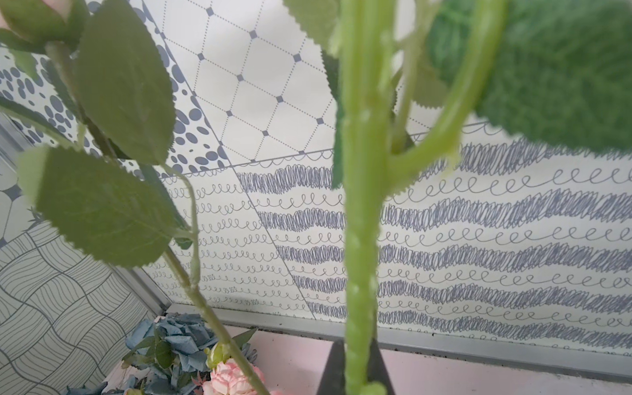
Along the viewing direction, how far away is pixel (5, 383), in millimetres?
About 520 millimetres
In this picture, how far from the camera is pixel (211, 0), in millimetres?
About 266 millimetres
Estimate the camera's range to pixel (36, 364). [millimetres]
About 548 millimetres
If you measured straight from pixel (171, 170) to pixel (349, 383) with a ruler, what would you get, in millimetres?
About 411 millimetres
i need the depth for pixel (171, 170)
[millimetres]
About 424 millimetres
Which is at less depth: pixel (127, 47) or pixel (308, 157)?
Pixel (127, 47)
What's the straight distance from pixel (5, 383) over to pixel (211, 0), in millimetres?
About 619 millimetres
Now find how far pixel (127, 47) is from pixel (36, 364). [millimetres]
About 640 millimetres
